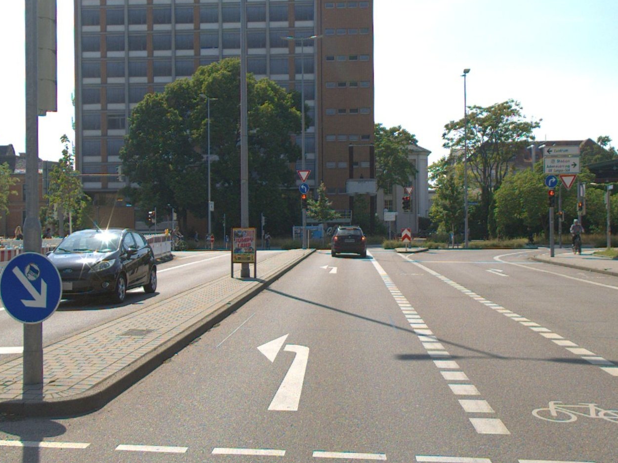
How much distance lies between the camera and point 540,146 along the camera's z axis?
1550 inches

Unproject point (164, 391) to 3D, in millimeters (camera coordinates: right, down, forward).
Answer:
(-1337, 1403, 7339)

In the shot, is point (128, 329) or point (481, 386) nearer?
point (481, 386)

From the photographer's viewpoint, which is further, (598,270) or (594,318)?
(598,270)

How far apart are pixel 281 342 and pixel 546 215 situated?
7300 cm

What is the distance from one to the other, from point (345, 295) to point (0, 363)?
9.81 meters

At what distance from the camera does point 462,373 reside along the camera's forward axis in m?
8.34

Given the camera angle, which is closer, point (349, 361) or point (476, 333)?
point (349, 361)

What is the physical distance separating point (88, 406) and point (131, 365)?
55.4 inches

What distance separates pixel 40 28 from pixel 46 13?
0.14 metres

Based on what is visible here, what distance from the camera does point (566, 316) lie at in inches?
555

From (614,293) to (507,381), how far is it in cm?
1238

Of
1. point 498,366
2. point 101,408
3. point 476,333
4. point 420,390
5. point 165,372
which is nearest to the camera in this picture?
point 101,408

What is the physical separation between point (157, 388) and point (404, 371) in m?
2.71

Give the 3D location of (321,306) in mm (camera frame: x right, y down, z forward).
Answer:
(243, 1363, 15243)

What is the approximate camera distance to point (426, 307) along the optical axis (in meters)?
15.3

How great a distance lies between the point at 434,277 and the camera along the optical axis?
24.5 meters

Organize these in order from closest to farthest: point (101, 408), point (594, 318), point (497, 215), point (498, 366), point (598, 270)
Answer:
point (101, 408) < point (498, 366) < point (594, 318) < point (598, 270) < point (497, 215)

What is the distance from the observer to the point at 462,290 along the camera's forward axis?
19809 mm

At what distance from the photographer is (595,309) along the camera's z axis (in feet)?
50.7

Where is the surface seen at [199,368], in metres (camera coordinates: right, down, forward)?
(-1.16, 1.39, 8.48)

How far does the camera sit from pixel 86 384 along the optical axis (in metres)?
6.91

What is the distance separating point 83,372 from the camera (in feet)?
24.5
